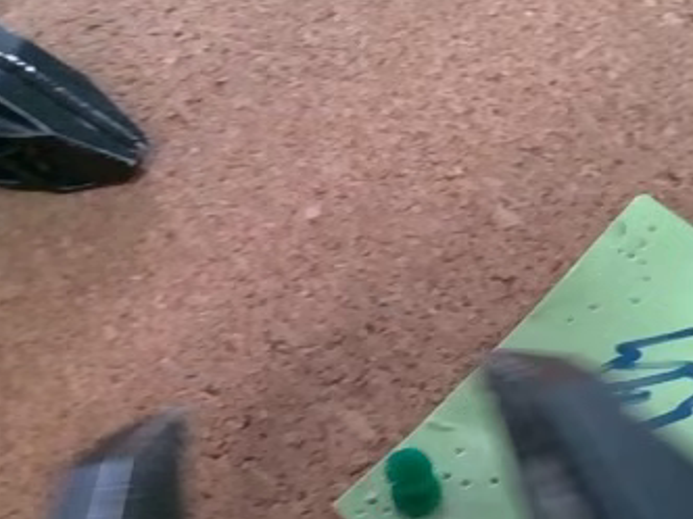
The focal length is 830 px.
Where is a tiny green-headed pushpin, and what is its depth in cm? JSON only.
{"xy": [412, 484], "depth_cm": 12.4}
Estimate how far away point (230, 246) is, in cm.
16.1
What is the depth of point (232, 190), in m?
0.17
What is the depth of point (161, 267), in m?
0.16
